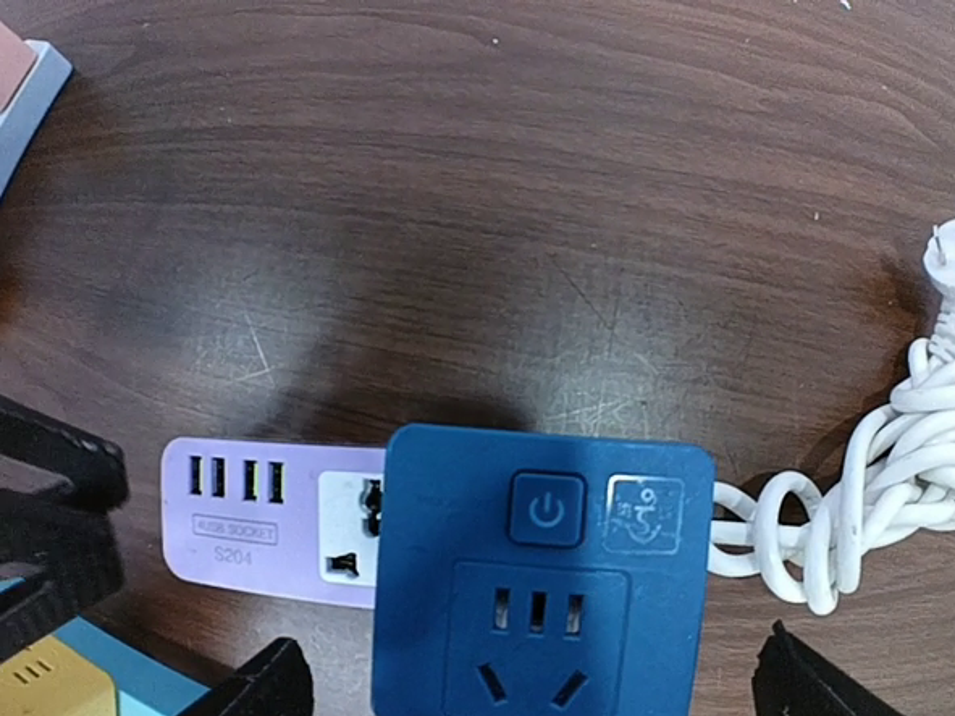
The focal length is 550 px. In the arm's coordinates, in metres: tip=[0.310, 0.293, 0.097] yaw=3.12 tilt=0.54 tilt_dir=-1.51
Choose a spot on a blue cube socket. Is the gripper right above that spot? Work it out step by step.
Blue cube socket: at (543, 558)
Going straight down, the gripper lands at: (533, 678)
Offset right in the image ≈ 0.002 m
Offset up in the image ≈ 0.024 m
Image right, in the arm's axes = (cos(yaw), sin(yaw)) = (cos(3.12), sin(3.12)) = (-1.000, 0.022)
Image up, in the arm's axes = (-sin(yaw), cos(yaw)) = (-0.022, -1.000)
Move = offset right * image right + offset up * image up = 0.002 * (-1.000, 0.022) + 0.024 * (-0.022, -1.000) = (-0.003, -0.024) m
Goal = tip + move = (0.310, 0.293) + (-0.003, -0.024) = (0.307, 0.269) m
Distance to move = sqrt((-0.003)^2 + (-0.024)^2) = 0.024 m
Lined up (within 0.02 m)? 0.024 >= 0.02, so no
